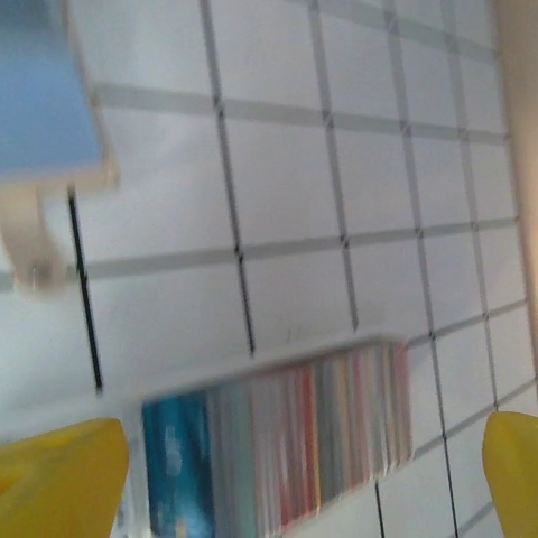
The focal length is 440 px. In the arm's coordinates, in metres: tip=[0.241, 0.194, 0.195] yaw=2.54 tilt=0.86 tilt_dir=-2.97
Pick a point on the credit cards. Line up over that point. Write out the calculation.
Credit cards: pixel (303, 438)
Where the gripper would land: (79, 367)
Gap right in the picture ≈ 0.106 m
Gap up in the picture ≈ -0.045 m
Picture right, in the arm's axes = (cos(yaw), sin(yaw)) = (cos(2.54), sin(2.54)) = (-0.824, 0.566)
Picture up, in the arm's axes = (-sin(yaw), cos(yaw)) = (-0.566, -0.824)
Move = gap right · picture right + gap up · picture up = 0.106 · (-0.824, 0.566) + (-0.045) · (-0.566, -0.824) = (-0.062, 0.097) m
New position = tip + move = (0.241, 0.194) + (-0.062, 0.097) = (0.179, 0.291) m
Length of the move = √((-0.062)² + 0.097²) = 0.115 m
Lined up to begin with (within 0.02 m)? 0.115 ≥ 0.02, so no
